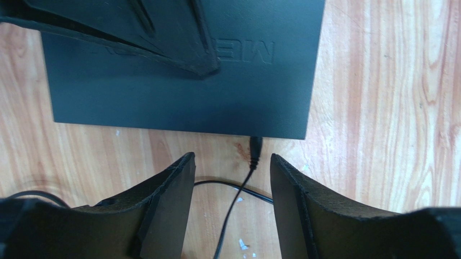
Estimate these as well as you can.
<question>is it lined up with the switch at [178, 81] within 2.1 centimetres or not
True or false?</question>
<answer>False.</answer>
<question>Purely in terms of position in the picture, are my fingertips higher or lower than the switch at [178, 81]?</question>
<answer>In the picture, the fingertips appear lower than the switch at [178, 81].</answer>
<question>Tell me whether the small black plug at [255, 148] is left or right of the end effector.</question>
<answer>Right.</answer>
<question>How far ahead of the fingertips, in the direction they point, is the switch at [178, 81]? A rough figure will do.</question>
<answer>1 inch.</answer>
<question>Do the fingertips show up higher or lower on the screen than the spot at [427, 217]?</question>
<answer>In the 2D image, the fingertips appear higher than the spot at [427, 217].</answer>
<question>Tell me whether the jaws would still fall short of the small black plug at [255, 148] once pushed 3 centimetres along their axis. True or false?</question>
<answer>False.</answer>
